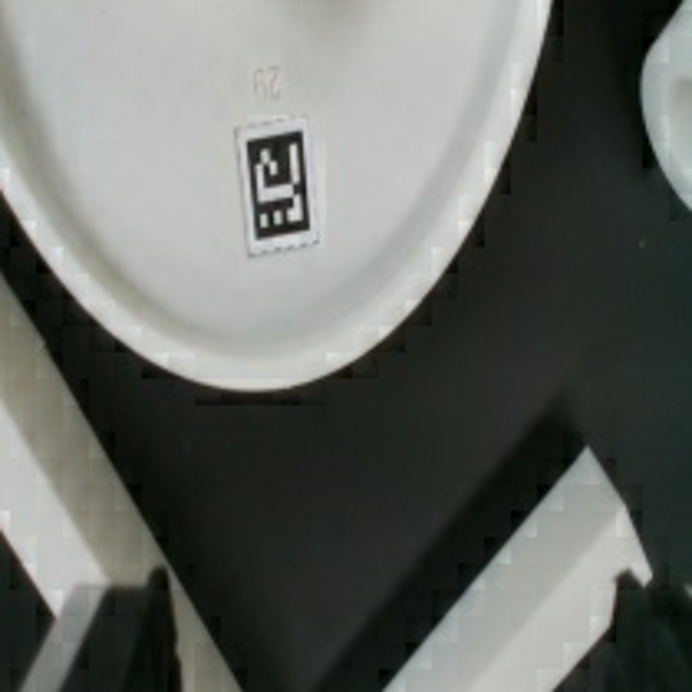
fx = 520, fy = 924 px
The surface at (499, 113) or the surface at (670, 462): which one is nearer the camera? The surface at (499, 113)
The surface at (495, 146) or the surface at (67, 663): which one is nearer the camera? The surface at (67, 663)
how about the surface at (311, 364), is it farther than 0.1 meters from the camera Yes
